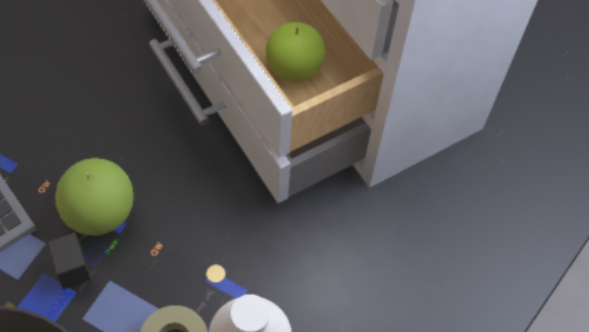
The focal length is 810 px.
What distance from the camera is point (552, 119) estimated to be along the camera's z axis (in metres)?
0.96

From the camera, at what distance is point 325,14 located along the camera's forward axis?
2.899 ft

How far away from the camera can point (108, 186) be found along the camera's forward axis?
0.81 meters

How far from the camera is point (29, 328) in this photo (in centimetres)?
77.2

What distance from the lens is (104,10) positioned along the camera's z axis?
102.1 centimetres

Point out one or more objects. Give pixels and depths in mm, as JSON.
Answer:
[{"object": "block", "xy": [68, 260], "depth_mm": 799}]

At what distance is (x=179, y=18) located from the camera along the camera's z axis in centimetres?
90.0

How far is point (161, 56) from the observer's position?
35.86 inches

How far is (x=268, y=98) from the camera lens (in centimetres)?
73.4
